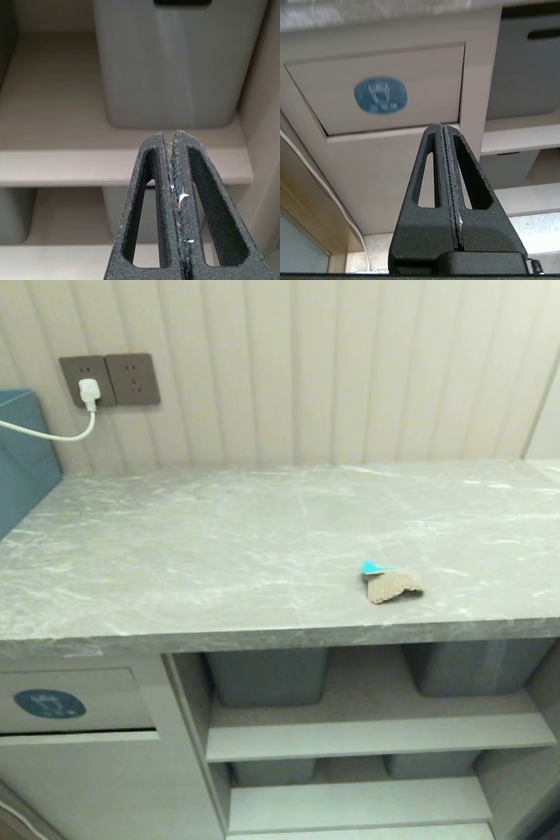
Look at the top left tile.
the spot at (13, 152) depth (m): 0.689
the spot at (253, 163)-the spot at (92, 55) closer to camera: spot at (253, 163)
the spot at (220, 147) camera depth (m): 0.702
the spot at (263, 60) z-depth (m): 0.595
